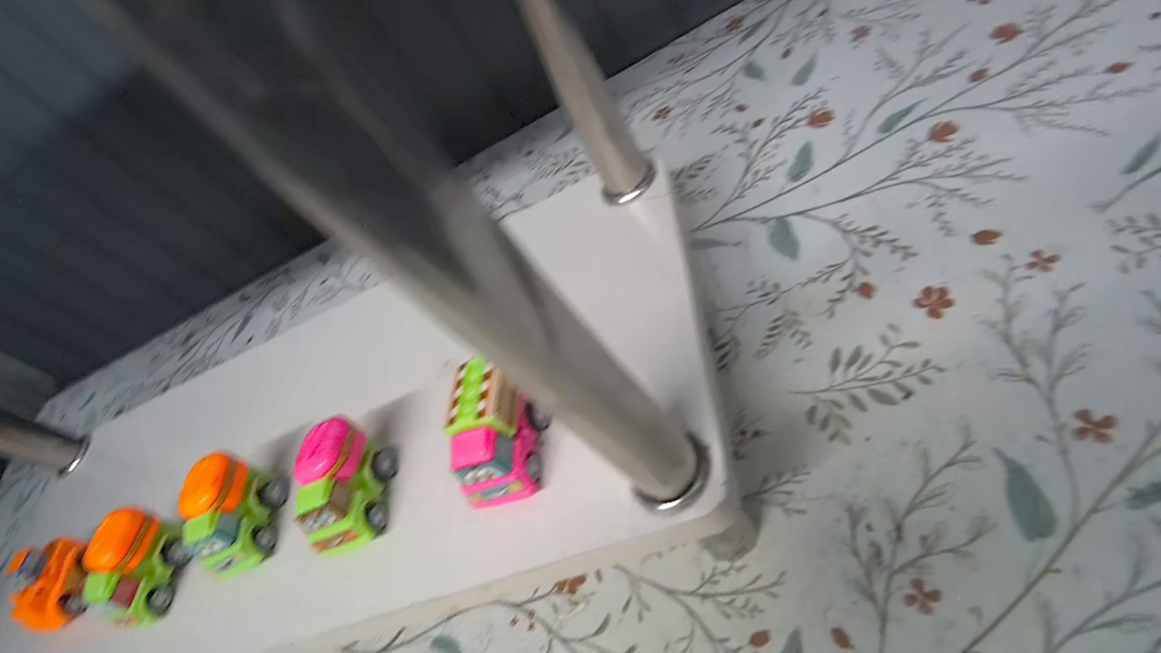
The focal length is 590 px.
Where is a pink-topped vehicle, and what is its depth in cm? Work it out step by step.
Pixel: (496, 425)
Edge pixels: (445, 429), (540, 438)
Span in pixels = √((540 - 445)² + (438 - 429)²) = 95 px
Physical span ≈ 3.6 cm
Depth = focal length × physical span / span in pixels = 590 × 3.6 / 95 = 22.4 cm
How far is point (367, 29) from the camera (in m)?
0.484
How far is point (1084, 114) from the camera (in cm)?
28.6
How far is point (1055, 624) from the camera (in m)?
0.195
